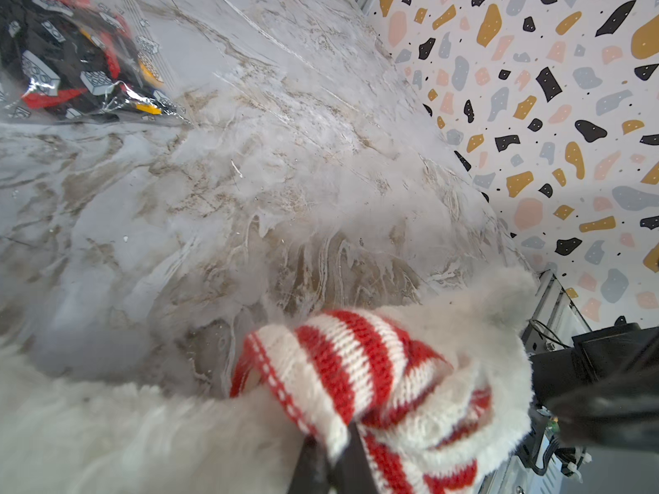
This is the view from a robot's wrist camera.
the knit at (x=346, y=357) range from camera = 7.8 centimetres
far object pixel (x=115, y=108) vs pixel (x=327, y=154) = Pixel (x=327, y=154)
pixel (x=316, y=438) z distance from camera = 7.2 centimetres
pixel (x=23, y=347) or pixel (x=122, y=180) farther away = Pixel (x=122, y=180)
lens-to-pixel (x=103, y=363) distance = 15.4 centimetres
measured depth of pixel (x=275, y=51) = 38.9 centimetres
